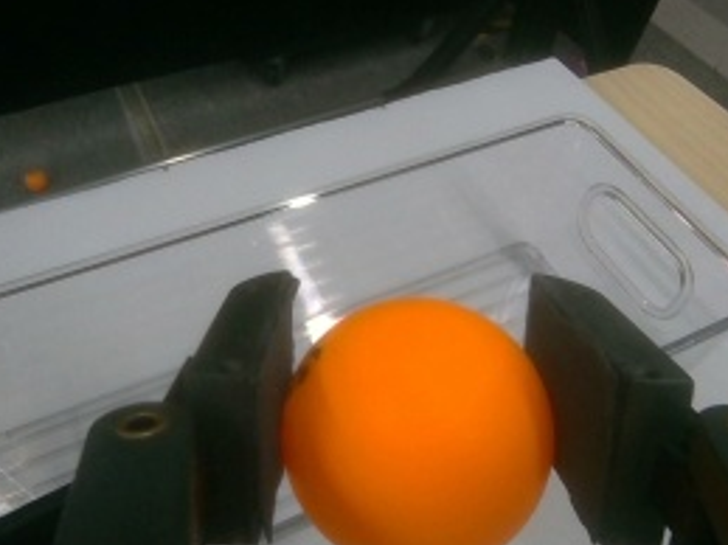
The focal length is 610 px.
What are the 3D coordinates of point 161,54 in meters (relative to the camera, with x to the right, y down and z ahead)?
(-0.418, -0.450, 1.255)

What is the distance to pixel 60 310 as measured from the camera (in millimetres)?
190

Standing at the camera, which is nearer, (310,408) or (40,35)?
(310,408)

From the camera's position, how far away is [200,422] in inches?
2.77

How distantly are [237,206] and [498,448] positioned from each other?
24.0 cm

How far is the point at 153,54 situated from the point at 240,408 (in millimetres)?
1330

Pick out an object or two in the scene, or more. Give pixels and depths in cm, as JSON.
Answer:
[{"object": "orange ball", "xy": [417, 434], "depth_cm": 7.7}]

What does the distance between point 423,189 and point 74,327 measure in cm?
13.1

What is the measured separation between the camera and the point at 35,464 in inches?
8.41

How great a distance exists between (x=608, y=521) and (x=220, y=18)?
1333 mm

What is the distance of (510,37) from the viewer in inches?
54.23

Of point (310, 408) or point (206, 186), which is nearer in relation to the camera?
point (310, 408)

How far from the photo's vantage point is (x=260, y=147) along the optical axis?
32.4 cm

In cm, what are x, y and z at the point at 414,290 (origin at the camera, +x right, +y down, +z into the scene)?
(2.2, 0.8, 26.8)

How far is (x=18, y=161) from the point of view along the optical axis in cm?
119.8

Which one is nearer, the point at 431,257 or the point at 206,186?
the point at 431,257

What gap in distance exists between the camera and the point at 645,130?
378 millimetres

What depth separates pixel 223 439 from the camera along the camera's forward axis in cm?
7.1
